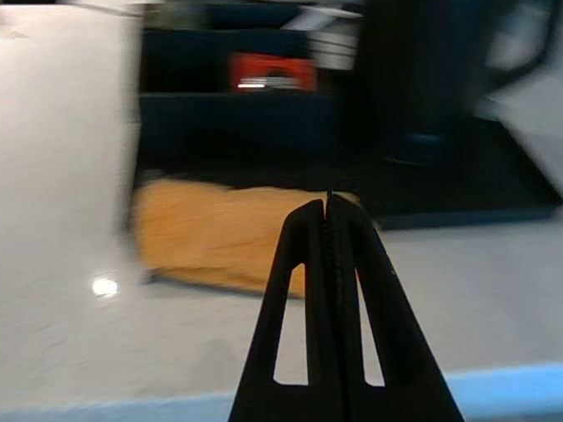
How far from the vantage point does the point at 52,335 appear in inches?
12.90

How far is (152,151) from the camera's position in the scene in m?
0.441

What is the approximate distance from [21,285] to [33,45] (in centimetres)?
36.2

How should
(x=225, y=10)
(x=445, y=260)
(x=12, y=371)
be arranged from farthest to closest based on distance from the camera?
(x=225, y=10), (x=445, y=260), (x=12, y=371)

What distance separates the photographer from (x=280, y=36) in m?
0.471

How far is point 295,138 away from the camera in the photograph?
1.480 ft

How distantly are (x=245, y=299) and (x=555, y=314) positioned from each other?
207 mm

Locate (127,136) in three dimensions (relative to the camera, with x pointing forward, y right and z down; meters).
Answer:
(0.479, -0.137, -0.066)

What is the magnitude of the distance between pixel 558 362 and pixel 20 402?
1.051ft

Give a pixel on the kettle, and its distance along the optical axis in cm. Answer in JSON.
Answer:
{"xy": [437, 44], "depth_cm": 38.7}

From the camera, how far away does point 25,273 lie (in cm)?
36.3

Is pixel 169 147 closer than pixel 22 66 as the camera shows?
Yes

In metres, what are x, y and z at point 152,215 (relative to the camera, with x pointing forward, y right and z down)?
(0.350, -0.084, 0.003)

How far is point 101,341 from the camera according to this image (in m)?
0.326

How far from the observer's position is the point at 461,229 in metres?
0.408

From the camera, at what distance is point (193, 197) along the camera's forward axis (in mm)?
354

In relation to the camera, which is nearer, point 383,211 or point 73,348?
point 73,348
